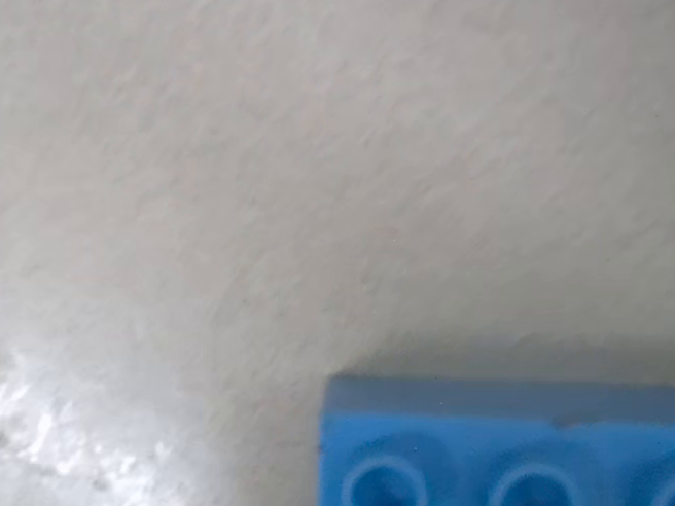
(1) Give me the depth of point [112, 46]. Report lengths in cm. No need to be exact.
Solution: 10
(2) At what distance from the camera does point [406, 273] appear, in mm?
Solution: 103
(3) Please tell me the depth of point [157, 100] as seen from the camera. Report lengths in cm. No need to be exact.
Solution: 10
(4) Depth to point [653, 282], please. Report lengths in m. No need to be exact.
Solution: 0.10
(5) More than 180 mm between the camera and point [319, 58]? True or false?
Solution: false
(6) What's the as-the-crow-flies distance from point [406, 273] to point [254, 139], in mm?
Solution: 28
